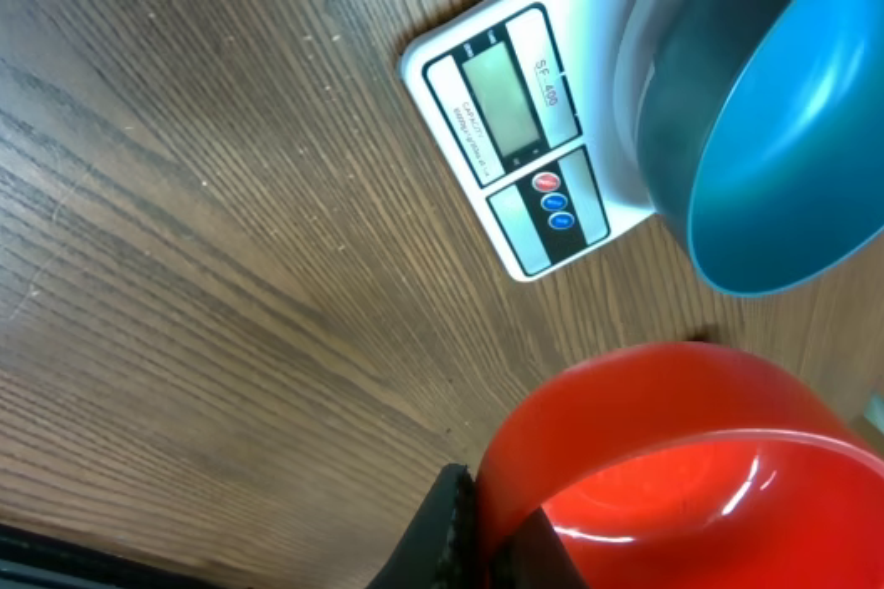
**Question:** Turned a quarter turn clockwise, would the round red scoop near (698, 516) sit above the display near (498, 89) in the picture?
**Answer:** no

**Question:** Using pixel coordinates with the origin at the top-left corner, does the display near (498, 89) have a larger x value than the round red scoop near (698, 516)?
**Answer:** no

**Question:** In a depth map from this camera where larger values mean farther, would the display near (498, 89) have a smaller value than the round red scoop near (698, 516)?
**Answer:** no

